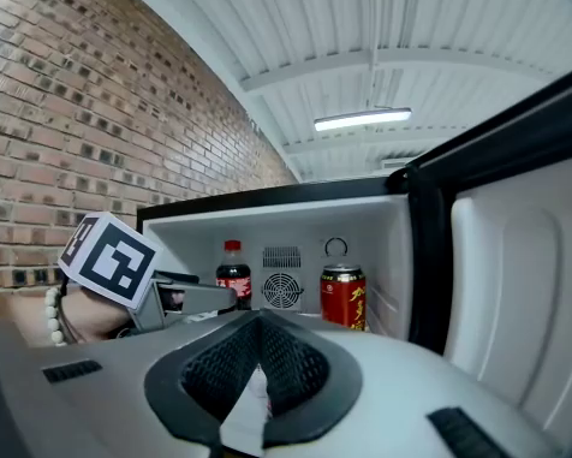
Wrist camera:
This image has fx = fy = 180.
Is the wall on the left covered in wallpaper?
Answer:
No, it is a brick wall.
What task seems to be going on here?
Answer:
Handling drinks in a small fridge
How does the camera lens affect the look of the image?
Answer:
Wide-angle, with curved distortion
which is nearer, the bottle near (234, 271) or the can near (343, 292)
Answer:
The can
